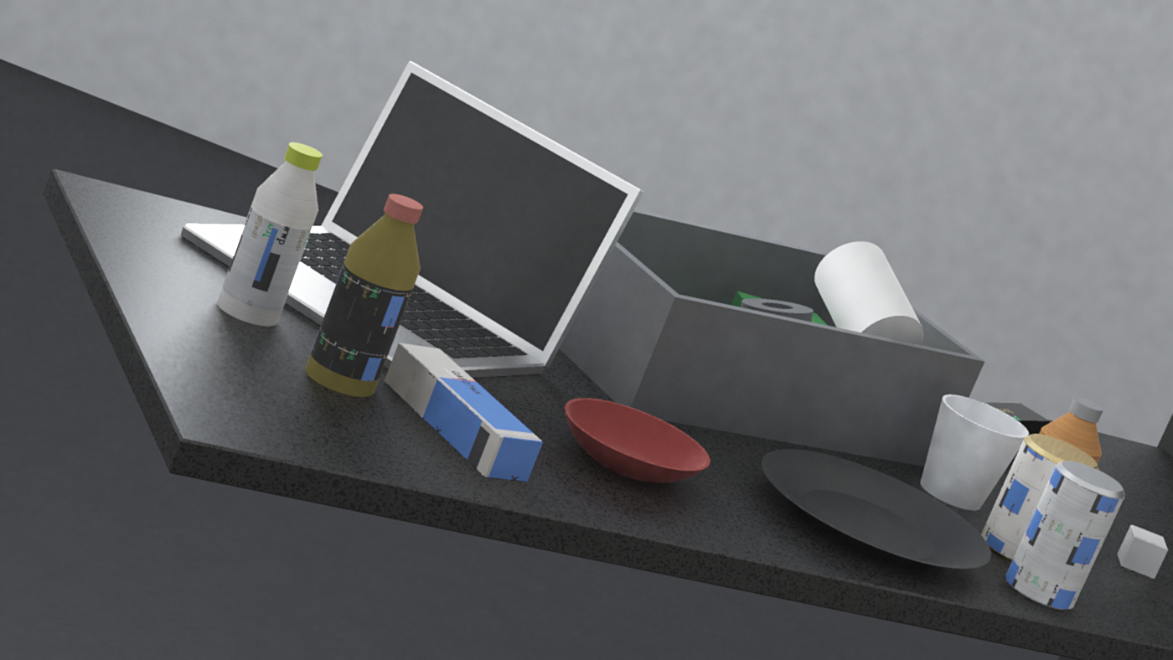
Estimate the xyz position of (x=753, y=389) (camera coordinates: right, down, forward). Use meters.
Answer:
(0.157, 0.056, 2.546)

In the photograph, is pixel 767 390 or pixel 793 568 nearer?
pixel 793 568

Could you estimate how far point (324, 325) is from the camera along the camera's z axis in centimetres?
225.5

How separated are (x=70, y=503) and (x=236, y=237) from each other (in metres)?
1.212

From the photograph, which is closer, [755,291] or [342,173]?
[755,291]

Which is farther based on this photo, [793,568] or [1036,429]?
[1036,429]

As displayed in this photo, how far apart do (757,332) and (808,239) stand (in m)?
3.012

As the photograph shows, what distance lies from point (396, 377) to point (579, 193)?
1.012ft

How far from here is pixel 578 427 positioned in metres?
2.301

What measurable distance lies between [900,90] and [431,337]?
3.109 meters

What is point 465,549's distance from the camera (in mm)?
3994

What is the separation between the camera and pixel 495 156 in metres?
2.567

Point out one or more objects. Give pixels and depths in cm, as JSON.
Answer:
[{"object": "bowl", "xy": [634, 441], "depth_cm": 239.3}, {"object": "plate", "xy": [875, 510], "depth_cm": 248.1}]

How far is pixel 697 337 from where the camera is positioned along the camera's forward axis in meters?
2.489

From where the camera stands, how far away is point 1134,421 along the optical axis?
218.26 inches

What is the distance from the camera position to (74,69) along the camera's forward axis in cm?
556.4

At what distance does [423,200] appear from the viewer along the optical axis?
259.7 cm

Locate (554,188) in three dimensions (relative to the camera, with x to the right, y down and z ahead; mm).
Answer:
(-30, -132, 2529)
